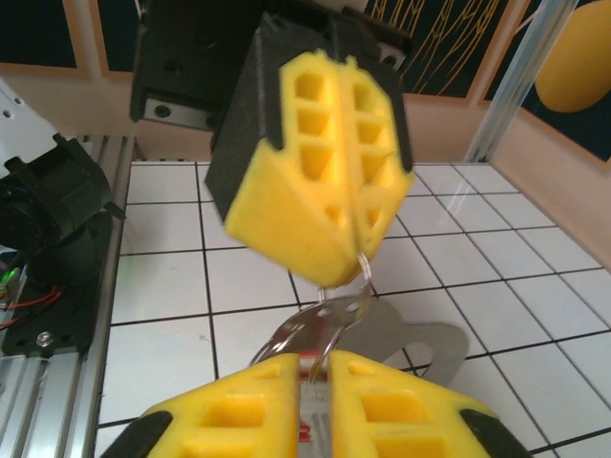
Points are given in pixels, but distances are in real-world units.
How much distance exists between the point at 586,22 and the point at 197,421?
0.855 metres

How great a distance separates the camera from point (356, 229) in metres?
0.098

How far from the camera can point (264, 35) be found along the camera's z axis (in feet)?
0.336

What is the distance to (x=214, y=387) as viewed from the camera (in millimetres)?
72

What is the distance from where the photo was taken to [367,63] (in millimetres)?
120

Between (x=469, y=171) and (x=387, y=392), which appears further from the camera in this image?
(x=469, y=171)

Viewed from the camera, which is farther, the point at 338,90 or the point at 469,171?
the point at 469,171

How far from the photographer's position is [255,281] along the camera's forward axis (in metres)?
0.452

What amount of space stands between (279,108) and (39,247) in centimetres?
33.0

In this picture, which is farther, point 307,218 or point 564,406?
point 564,406

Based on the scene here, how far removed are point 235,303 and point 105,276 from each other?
0.485ft

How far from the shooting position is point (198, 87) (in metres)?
0.133

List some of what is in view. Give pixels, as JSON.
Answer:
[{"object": "red-headed key", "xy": [304, 433]}]

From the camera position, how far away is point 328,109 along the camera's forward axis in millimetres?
105

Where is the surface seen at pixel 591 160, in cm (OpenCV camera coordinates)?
(49.2, -12.4, 64.1)

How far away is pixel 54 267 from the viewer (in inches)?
14.26

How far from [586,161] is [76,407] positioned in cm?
80.6

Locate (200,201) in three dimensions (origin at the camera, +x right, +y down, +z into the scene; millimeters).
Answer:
(-153, -45, 548)
